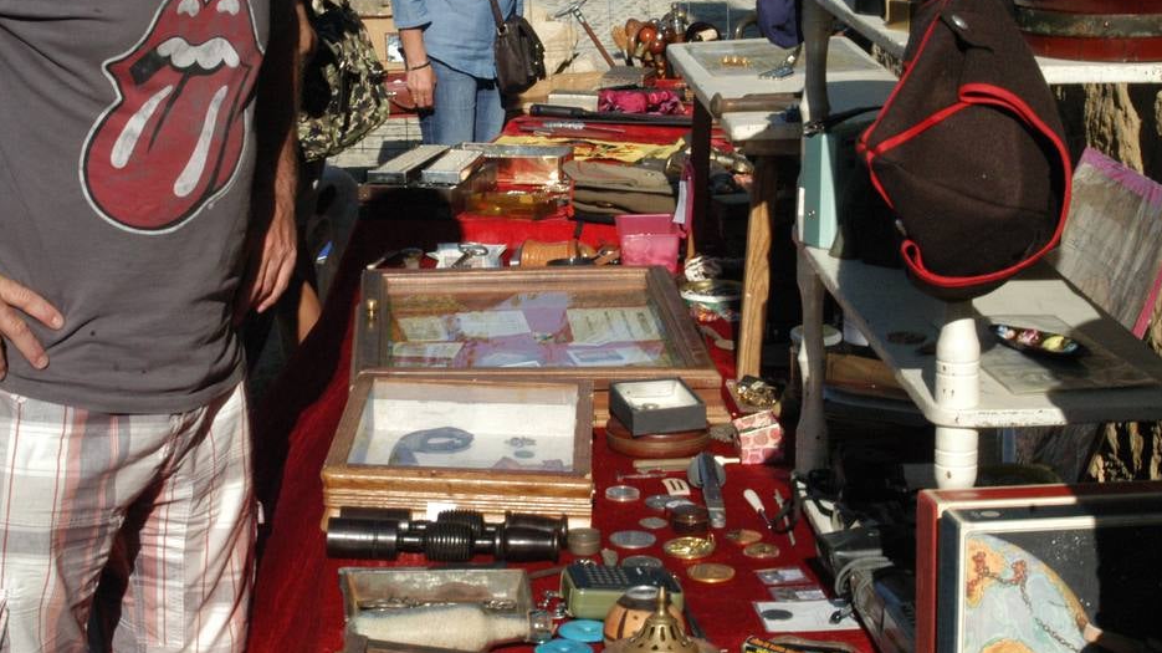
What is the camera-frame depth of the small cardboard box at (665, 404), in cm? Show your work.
Edges: (610, 412), (705, 405)
Actual size across the line of sight ≈ 19.4 cm
Size in the image = √((705 - 610)² + (412 - 405)²) = 95 px
Focal length ≈ 1650 px
Depth = focal length × actual size / size in the image = 1650 × 19.4 / 95 = 336.9 cm
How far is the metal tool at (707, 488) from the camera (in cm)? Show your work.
Edges: (694, 457), (725, 526)
Actual size across the line of sight ≈ 14.5 cm
Size in the image = √((725 - 694)² + (526 - 457)²) = 76 px
Depth = focal length × actual size / size in the image = 1650 × 14.5 / 76 = 314.8 cm
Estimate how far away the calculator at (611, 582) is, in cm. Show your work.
Edges: (561, 594), (680, 585)
Actual size across the line of sight ≈ 18.8 cm
Size in the image = √((680 - 561)² + (594 - 585)²) = 119 px
Depth = focal length × actual size / size in the image = 1650 × 18.8 / 119 = 260.7 cm
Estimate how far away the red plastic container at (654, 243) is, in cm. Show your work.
Edges: (617, 232), (684, 233)
Actual size across the line of sight ≈ 18.8 cm
Size in the image = √((684 - 617)² + (233 - 232)²) = 67 px
Depth = focal length × actual size / size in the image = 1650 × 18.8 / 67 = 463.0 cm
